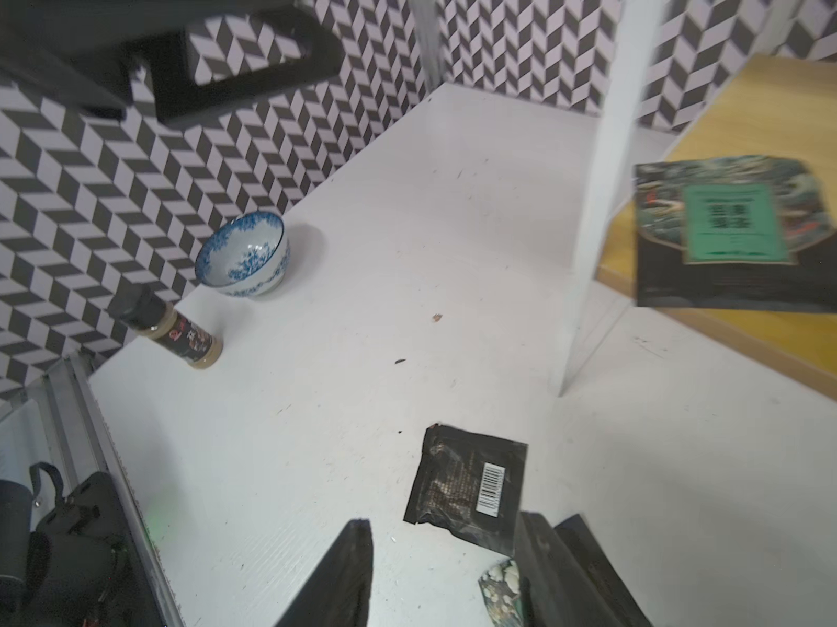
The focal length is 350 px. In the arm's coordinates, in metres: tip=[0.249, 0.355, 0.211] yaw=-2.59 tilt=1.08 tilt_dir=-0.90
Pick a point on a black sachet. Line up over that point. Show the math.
Black sachet: pixel (469, 484)
Going straight down, the gripper lands at: (479, 567)
Error right in the image: about -0.003 m
Error up in the image: about 0.052 m
Image right, in the arm's axes = (cos(yaw), sin(yaw)) = (cos(-2.59), sin(-2.59)) = (-0.852, -0.524)
Image up, in the arm's axes = (-sin(yaw), cos(yaw)) = (0.524, -0.852)
Move = error right * image right + error up * image up = -0.003 * (-0.852, -0.524) + 0.052 * (0.524, -0.852) = (0.030, -0.043) m
New position = tip + move = (0.249, 0.355) + (0.030, -0.043) = (0.279, 0.312) m
Length of the move = sqrt(0.030^2 + (-0.043)^2) = 0.052 m
Lined up already (within 0.02 m)? 0.052 >= 0.02, so no
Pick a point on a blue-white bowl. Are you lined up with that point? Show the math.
Blue-white bowl: pixel (247, 255)
Going straight down, the gripper lands at: (479, 567)
Error right in the image: about -0.265 m
Error up in the image: about 0.310 m
Image right, in the arm's axes = (cos(yaw), sin(yaw)) = (cos(-2.59), sin(-2.59)) = (-0.852, -0.524)
Image up, in the arm's axes = (-sin(yaw), cos(yaw)) = (0.524, -0.852)
Move = error right * image right + error up * image up = -0.265 * (-0.852, -0.524) + 0.310 * (0.524, -0.852) = (0.388, -0.125) m
New position = tip + move = (0.249, 0.355) + (0.388, -0.125) = (0.637, 0.230) m
Length of the move = sqrt(0.388^2 + (-0.125)^2) = 0.408 m
Lined up (within 0.02 m)? 0.408 >= 0.02, so no
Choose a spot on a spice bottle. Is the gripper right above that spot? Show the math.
Spice bottle: pixel (176, 336)
Going straight down, the gripper lands at: (479, 567)
Error right in the image: about -0.287 m
Error up in the image: about 0.180 m
Image right, in the arm's axes = (cos(yaw), sin(yaw)) = (cos(-2.59), sin(-2.59)) = (-0.852, -0.524)
Image up, in the arm's axes = (-sin(yaw), cos(yaw)) = (0.524, -0.852)
Move = error right * image right + error up * image up = -0.287 * (-0.852, -0.524) + 0.180 * (0.524, -0.852) = (0.339, -0.003) m
New position = tip + move = (0.249, 0.355) + (0.339, -0.003) = (0.588, 0.352) m
Length of the move = sqrt(0.339^2 + (-0.003)^2) = 0.339 m
Lined up (within 0.02 m)? 0.339 >= 0.02, so no
